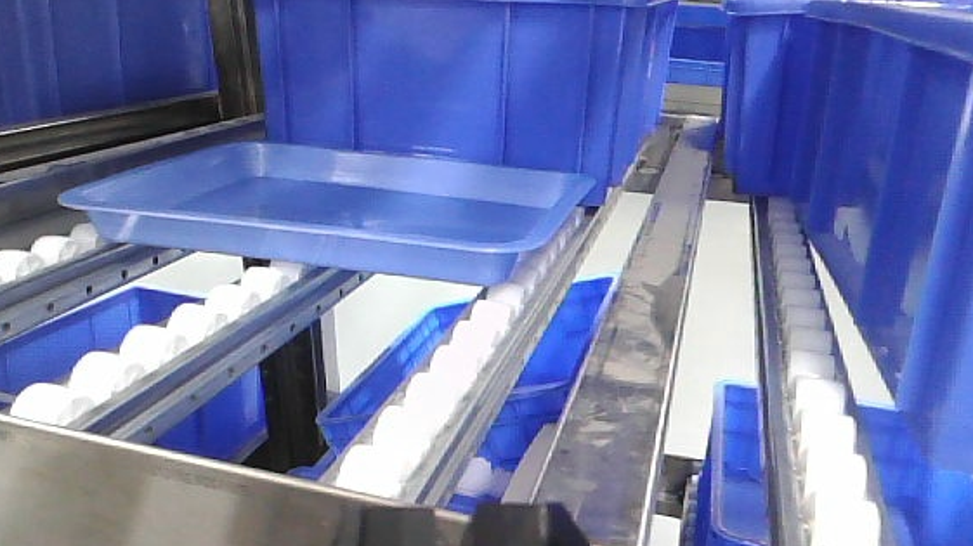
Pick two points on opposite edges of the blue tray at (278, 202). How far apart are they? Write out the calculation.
Actual size ~ 31.5 cm
Edge pixels: (91, 183), (555, 232)
Apparent size = sqrt((555 - 91)**2 + (232 - 183)**2) = 467 px
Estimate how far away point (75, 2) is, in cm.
83.9
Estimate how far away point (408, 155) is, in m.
0.787
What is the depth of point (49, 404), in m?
0.369
